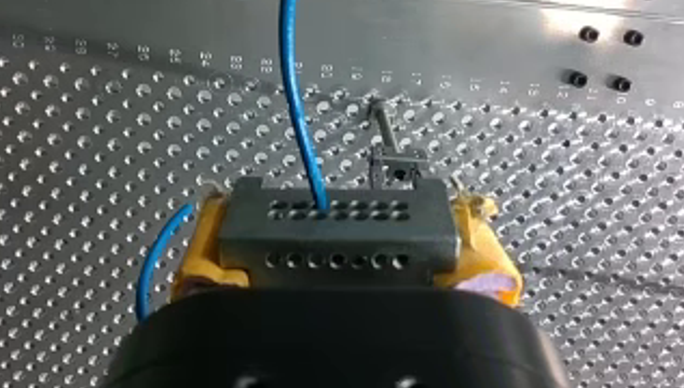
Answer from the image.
| the spot at pixel 24,22 distance from lens | 0.413m |
| distance camera to the spot at pixel 417,1 | 0.413m |
| measured depth of the spot at pixel 59,117 | 0.437m |
| the spot at pixel 603,367 vs the spot at pixel 80,95 depth delta | 0.094m |
| measured depth of the spot at pixel 102,33 | 0.416m |
| Euclidean distance the spot at pixel 102,33 to the spot at pixel 80,95 | 0.046m |
| depth reading for the spot at pixel 348,158 | 0.453m |
